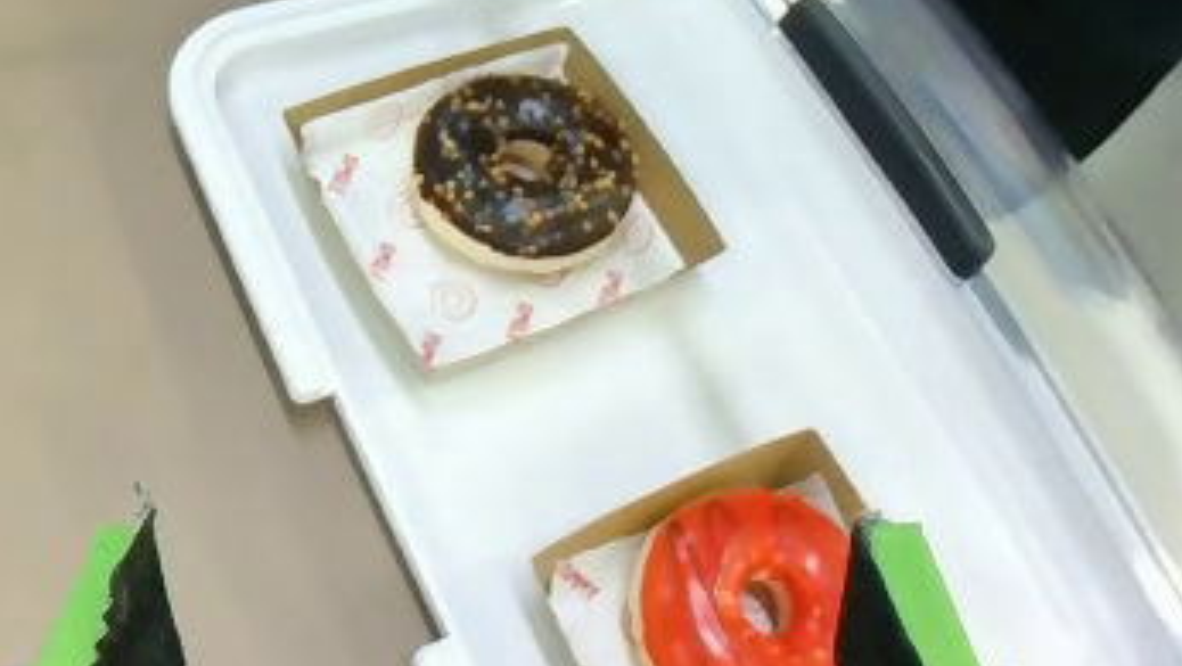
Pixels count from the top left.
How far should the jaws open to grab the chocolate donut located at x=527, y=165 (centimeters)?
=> 9.0cm
